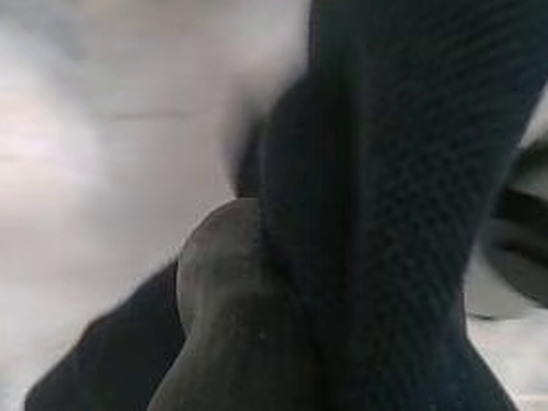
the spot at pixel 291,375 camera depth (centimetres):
6.0
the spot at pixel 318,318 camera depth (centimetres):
6.4
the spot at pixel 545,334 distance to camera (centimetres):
83.0
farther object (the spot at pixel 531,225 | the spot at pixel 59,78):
spot at pixel 59,78
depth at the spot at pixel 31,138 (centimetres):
68.4
